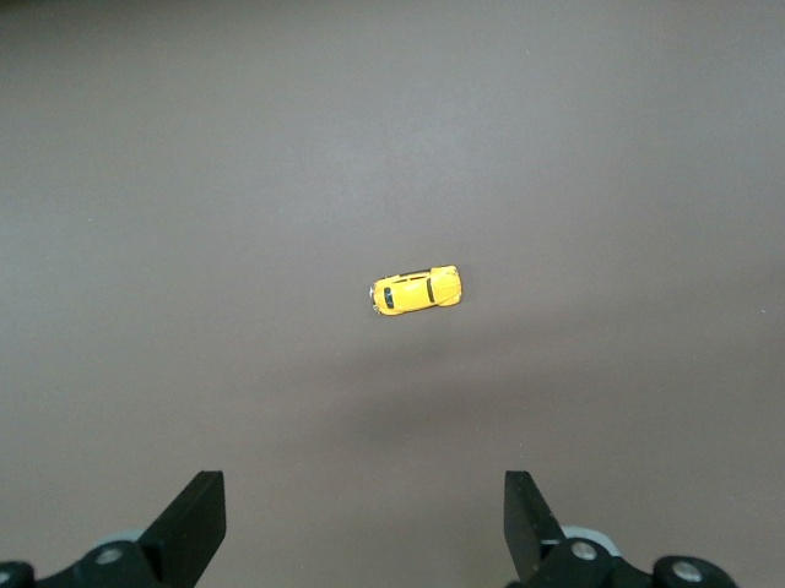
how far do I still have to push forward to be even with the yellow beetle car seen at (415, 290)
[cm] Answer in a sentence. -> Along where the gripper points, the separation between its tips and the yellow beetle car seen at (415, 290) is 39.3 cm.
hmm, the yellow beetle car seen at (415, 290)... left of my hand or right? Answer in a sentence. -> For alignment with the yellow beetle car seen at (415, 290), the direction of travel is right.
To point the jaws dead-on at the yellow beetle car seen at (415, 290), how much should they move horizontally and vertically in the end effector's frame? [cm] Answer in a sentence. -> Aligning the claw with the yellow beetle car seen at (415, 290) in the gripper's own frame takes 3.1 cm to the right and 3.8 cm up.
